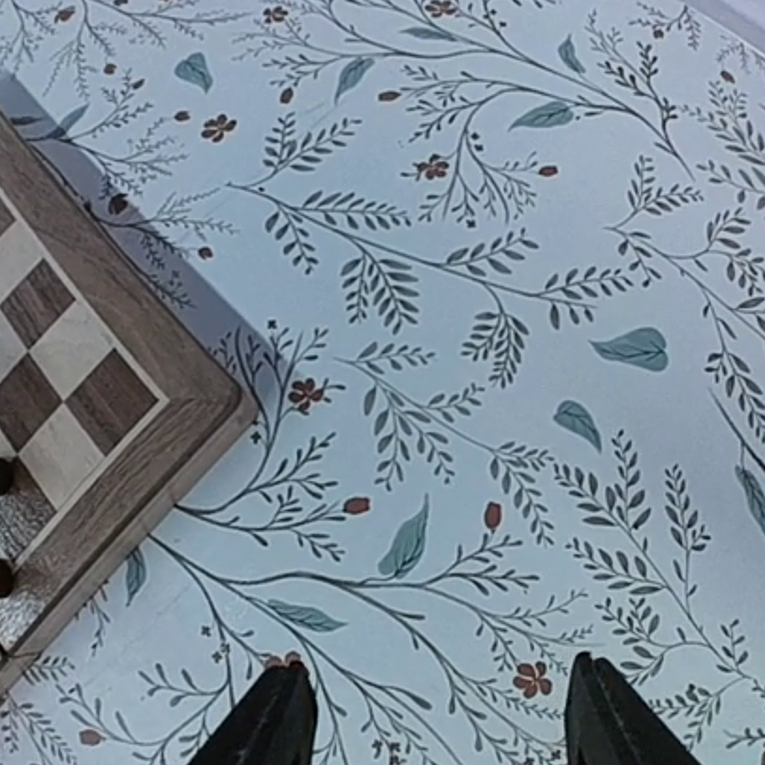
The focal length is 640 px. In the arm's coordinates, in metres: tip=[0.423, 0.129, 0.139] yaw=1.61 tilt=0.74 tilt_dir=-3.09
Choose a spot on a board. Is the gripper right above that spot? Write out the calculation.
Board: pixel (109, 406)
Where the gripper would land: (439, 617)
Gap right in the picture ≈ -0.121 m
Gap up in the picture ≈ 0.075 m
Picture right, in the arm's axes = (cos(yaw), sin(yaw)) = (cos(1.61), sin(1.61)) = (-0.039, 0.999)
Picture up, in the arm's axes = (-sin(yaw), cos(yaw)) = (-0.999, -0.039)
Move = gap right × picture right + gap up × picture up = -0.121 × (-0.039, 0.999) + 0.075 × (-0.999, -0.039) = (-0.070, -0.124) m
Goal = tip + move = (0.423, 0.129) + (-0.070, -0.124) = (0.353, 0.005) m
Distance to move = √((-0.070)² + (-0.124)²) = 0.142 m
Lined up (within 0.02 m)? 0.142 ≥ 0.02, so no
